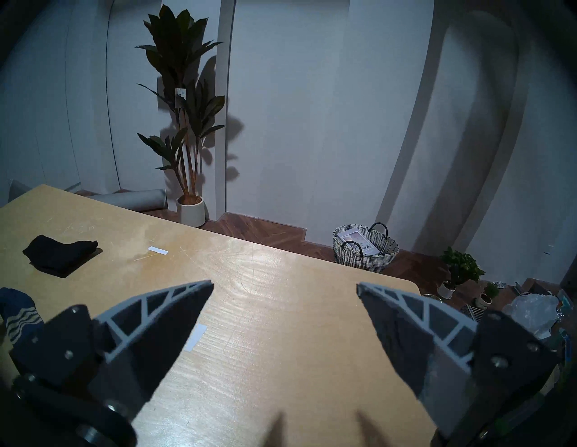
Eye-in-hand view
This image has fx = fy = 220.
Along the camera's depth axis, how much farther is the spot at x=105, y=181 than the spot at x=458, y=58? Roughly is fine.
0.9 m

What is the depth value of the spot at x=104, y=192? Roughly is fine.
2.1 m

Tell me the distance between the camera and the spot at x=302, y=252. Roughly is fine.
1.7 m

